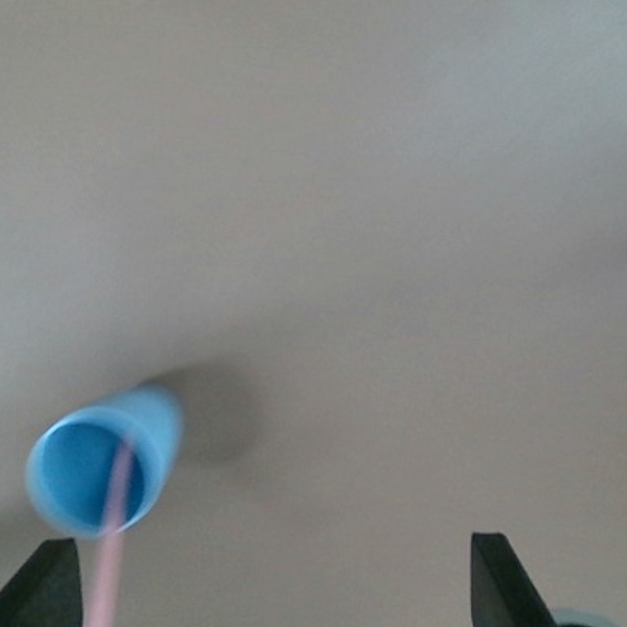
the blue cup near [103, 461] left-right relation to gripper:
left
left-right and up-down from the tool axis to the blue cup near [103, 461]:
14.9 cm to the left, then 9.5 cm down
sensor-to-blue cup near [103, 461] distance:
49.5 cm
